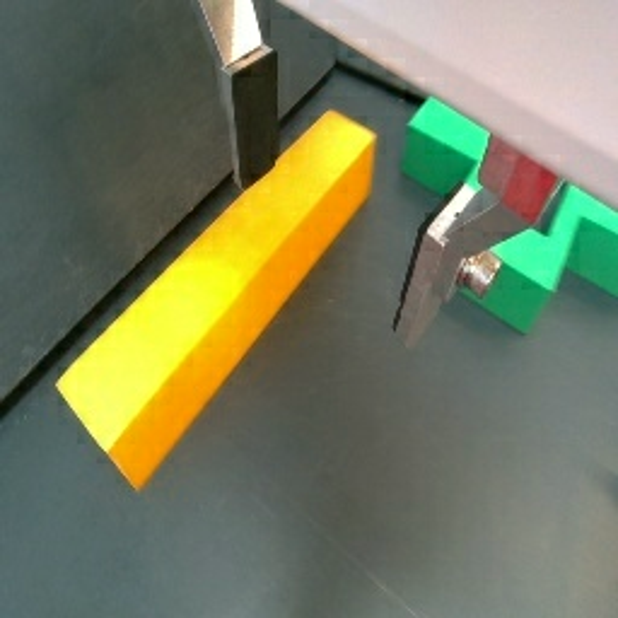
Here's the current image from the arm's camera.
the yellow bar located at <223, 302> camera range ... 178 mm
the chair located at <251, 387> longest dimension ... No chair visible
